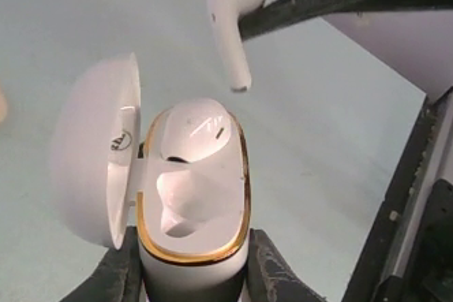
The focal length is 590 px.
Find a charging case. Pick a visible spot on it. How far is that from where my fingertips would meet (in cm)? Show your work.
Where the fingertips would meet: pixel (200, 238), depth ~ 14.9 cm
Charging case: pixel (111, 172), depth ~ 10.8 cm
Forward = object depth - fingertip depth = 10.8 - 14.9 = -4.1 cm
Right of the fingertips ~ -1.6 cm
Down from the fingertips ~ -1.7 cm
Total distance = sqrt(forward**2 + right**2 + down**2) = sqrt((-4.1)**2 + (-1.6)**2 + (-1.7)**2) = 4.7 cm
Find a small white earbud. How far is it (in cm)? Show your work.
Pixel: (199, 125)
Edge pixels: (164, 130), (234, 130)
Apparent span = 234 - 164 = 70 px
Real span ~ 1.5 cm
Distance = focal length * real span / apparent span = 590 * 1.5 / 70 = 12.6 cm
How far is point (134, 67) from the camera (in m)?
0.130
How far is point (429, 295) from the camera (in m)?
0.509
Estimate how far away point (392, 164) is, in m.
0.631
